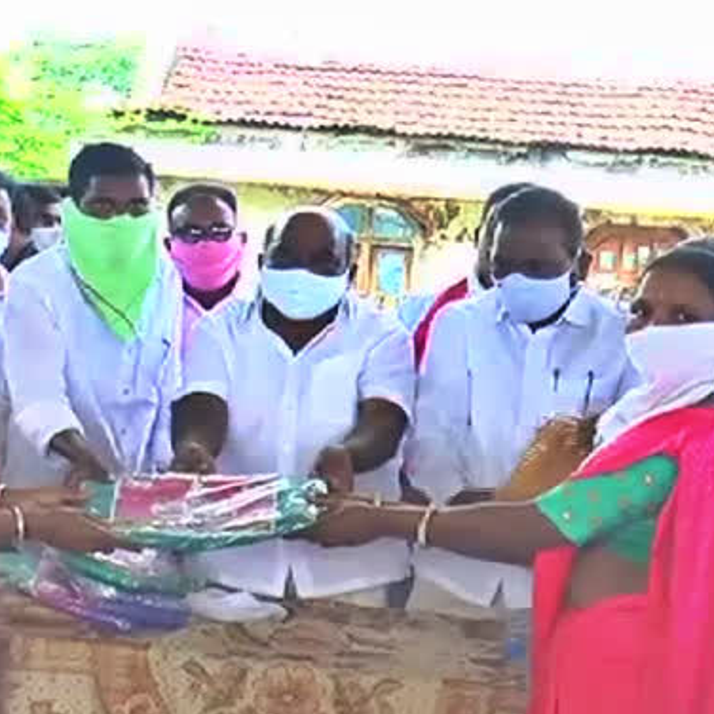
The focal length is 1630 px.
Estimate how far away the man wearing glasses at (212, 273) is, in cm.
319.7
